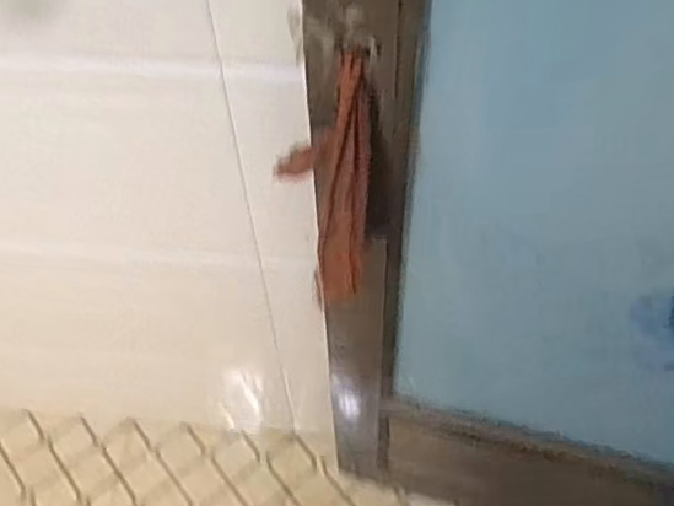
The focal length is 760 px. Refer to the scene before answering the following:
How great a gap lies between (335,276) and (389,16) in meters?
0.250

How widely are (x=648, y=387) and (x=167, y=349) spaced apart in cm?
81.6

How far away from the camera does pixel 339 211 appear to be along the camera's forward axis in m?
0.612

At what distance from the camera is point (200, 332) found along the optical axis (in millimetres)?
1376

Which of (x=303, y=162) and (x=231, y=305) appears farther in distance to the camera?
(x=231, y=305)

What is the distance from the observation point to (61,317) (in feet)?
4.292

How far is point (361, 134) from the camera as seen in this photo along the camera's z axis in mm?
554

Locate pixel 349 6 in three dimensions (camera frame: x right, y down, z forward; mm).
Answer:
(8, -159, 489)

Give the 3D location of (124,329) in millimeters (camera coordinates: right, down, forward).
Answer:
(-382, 138, 1355)

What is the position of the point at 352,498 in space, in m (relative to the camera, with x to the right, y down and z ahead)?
(0.026, 0.399, 1.237)

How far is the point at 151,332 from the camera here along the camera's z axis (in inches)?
53.82

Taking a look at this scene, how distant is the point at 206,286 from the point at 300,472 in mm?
362

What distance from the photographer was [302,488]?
124.7 centimetres

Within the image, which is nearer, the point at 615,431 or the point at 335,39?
the point at 335,39

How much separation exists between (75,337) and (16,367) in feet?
0.363

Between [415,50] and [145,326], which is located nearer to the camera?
[415,50]

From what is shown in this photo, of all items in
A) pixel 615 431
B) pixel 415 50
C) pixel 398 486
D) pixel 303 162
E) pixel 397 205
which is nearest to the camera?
pixel 415 50

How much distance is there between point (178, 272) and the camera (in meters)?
1.346

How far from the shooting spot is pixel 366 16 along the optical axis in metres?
0.491

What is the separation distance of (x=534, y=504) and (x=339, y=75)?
0.896 m

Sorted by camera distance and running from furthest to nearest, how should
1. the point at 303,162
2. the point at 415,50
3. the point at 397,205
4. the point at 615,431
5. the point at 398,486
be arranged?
the point at 398,486, the point at 615,431, the point at 397,205, the point at 303,162, the point at 415,50

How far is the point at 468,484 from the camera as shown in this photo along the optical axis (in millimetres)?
1227

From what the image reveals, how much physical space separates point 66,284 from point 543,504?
0.863m
